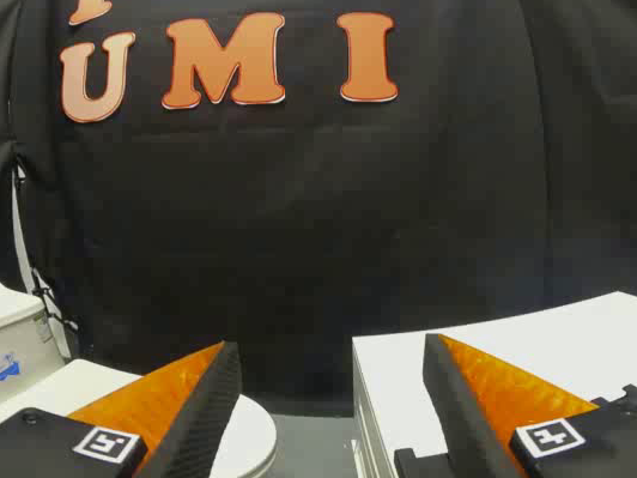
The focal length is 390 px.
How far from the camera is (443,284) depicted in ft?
3.48

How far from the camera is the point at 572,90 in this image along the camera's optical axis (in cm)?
84.1

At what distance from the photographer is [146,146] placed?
3.499 feet

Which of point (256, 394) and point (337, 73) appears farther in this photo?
point (256, 394)

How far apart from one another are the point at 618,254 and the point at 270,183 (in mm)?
999

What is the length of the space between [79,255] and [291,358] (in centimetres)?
84.4

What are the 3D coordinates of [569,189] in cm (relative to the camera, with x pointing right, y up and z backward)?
(71.6, 13.1, -92.8)

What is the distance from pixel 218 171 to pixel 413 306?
2.323 ft

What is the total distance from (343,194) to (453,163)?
0.32 meters

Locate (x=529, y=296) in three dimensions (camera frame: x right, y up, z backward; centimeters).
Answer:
(63.1, -22.6, -103.9)

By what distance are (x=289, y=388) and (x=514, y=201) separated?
0.96m

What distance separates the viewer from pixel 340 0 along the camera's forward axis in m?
0.91

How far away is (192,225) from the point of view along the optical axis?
110.1 centimetres

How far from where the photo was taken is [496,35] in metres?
0.90

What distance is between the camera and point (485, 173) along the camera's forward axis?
3.233 ft

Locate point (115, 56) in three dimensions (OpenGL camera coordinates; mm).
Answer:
(-691, 654, -1011)

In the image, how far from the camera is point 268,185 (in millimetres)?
1046

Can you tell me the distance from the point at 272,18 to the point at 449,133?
0.64 meters

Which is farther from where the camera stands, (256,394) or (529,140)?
(256,394)

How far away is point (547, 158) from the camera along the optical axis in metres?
0.97
